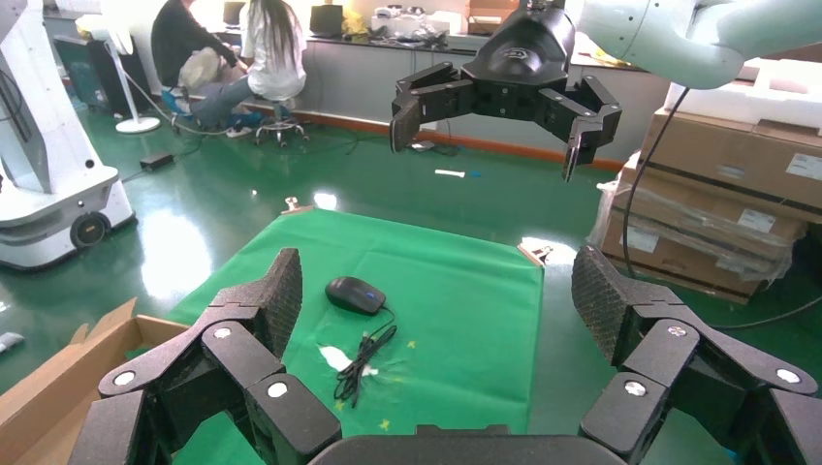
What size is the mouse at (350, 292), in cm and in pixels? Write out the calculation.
Real span ≈ 9.9 cm
Edges: (327, 285), (384, 304)
Span in the image = √((384 − 327)² + (304 − 285)²) = 60 px
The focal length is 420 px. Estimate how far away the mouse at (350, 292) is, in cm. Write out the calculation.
Distance from the camera = focal length × real span / span in the image = 420 × 9.9 / 60 = 69.3 cm
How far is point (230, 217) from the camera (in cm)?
234.3
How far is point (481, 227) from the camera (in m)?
2.284
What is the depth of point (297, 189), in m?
2.620
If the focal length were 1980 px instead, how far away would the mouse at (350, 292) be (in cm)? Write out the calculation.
Distance from the camera = focal length × real span / span in the image = 1980 × 9.9 / 60 = 326.7 cm
